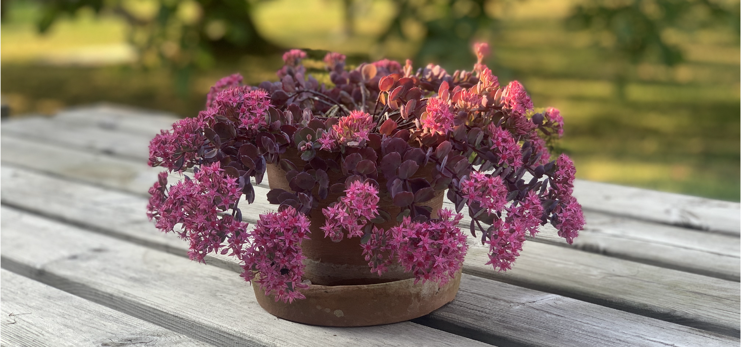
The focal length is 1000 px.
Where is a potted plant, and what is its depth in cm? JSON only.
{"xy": [364, 183], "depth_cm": 71.6}
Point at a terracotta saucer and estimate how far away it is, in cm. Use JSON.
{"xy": [362, 302], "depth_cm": 78.4}
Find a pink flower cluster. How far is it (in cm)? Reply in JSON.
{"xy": [199, 211], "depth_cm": 73.4}
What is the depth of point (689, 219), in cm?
105.9
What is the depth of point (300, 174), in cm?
74.2
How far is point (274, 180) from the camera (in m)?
0.812
